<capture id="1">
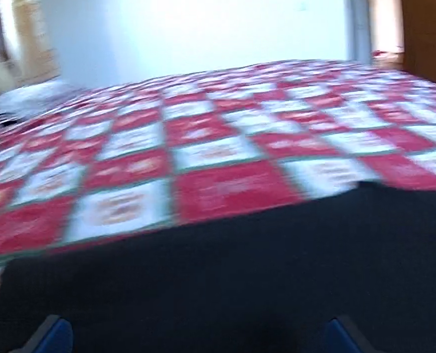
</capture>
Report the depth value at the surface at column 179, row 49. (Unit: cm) Roughly 221.4 cm
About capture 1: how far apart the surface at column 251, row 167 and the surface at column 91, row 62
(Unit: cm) Roughly 226.0 cm
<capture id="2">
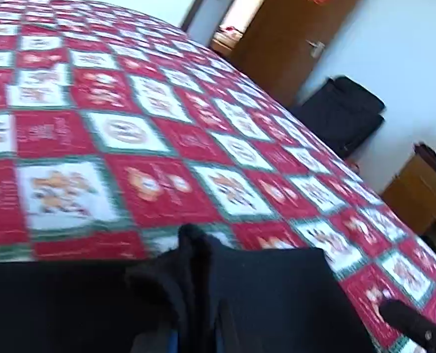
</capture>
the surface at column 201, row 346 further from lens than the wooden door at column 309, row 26 No
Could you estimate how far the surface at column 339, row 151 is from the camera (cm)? Roughly 207.3 cm
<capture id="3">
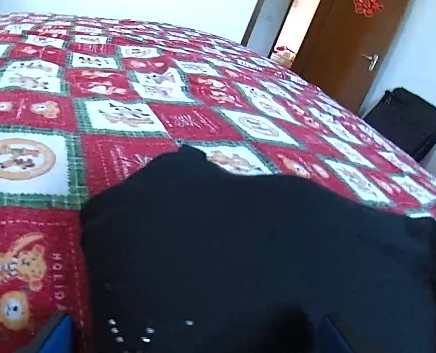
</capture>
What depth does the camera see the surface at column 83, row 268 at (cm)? Roughly 12.3 cm
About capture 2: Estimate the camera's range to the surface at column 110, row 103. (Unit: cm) Roughly 39.1 cm
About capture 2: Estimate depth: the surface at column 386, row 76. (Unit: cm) Roughly 202.5 cm
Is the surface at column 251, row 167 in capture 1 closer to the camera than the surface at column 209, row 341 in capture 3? No
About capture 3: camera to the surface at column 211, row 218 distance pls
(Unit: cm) Roughly 12.1 cm
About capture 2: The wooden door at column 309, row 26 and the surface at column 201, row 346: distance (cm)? Roughly 280.2 cm
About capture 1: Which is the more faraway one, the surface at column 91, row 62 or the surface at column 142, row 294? The surface at column 91, row 62
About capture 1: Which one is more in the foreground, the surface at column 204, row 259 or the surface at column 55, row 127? The surface at column 204, row 259
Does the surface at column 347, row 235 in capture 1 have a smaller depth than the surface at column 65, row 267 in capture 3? No
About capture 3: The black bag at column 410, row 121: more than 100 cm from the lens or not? Yes
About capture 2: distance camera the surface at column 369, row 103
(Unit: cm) Roughly 208.3 cm
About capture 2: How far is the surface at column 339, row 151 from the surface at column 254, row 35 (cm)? Roughly 153.8 cm
